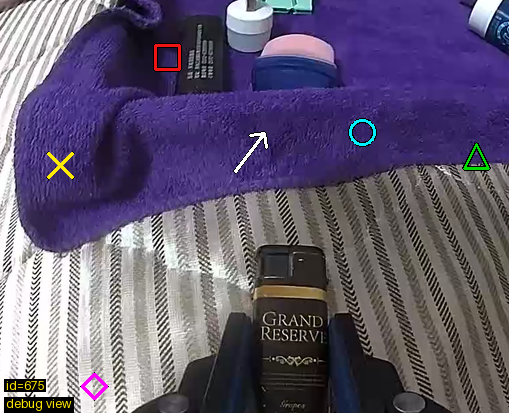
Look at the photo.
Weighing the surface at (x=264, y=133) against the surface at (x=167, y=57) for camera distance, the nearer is the surface at (x=264, y=133).
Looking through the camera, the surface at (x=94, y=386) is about 11.2 cm away.
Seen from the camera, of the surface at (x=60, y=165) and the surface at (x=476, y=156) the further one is the surface at (x=476, y=156).
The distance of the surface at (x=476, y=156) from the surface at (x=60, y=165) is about 16.4 cm.
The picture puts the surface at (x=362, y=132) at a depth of 14.2 cm.
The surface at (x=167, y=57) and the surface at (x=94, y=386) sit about 15.2 cm from each other.
